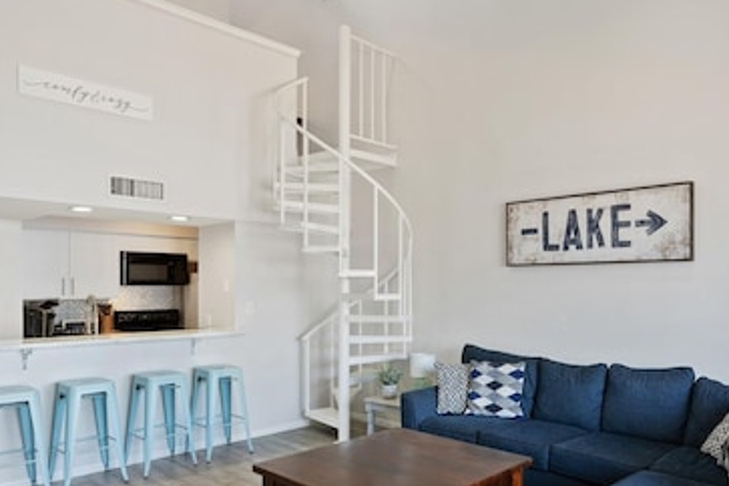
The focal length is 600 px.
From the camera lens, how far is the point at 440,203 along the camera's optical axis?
17.4 ft

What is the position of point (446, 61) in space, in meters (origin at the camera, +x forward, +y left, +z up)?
(5.33, -0.74, 1.55)

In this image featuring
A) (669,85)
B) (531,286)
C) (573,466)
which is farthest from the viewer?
(531,286)

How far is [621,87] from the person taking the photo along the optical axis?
13.5 feet

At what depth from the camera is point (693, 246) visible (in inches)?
143

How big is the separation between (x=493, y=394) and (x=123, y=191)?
10.2ft

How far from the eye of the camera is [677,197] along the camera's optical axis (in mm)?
3736

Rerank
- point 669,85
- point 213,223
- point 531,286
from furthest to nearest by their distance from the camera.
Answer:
point 213,223 > point 531,286 > point 669,85

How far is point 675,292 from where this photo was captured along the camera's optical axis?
12.2 feet

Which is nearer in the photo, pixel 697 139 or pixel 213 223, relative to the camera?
pixel 697 139

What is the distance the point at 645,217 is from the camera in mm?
3889

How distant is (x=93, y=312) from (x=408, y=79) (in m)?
3.70

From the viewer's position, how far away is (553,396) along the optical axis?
397 cm

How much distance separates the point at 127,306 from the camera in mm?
6541

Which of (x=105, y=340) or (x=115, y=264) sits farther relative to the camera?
(x=115, y=264)

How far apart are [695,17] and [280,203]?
11.4ft

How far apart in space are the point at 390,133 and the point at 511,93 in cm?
136

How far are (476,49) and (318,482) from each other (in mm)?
3767

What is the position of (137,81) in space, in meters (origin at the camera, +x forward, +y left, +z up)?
(4.93, 1.64, 1.17)

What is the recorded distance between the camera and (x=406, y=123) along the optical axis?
18.5 feet

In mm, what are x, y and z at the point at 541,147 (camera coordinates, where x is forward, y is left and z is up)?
(4554, -1370, 726)

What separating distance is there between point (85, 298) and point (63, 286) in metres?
0.22
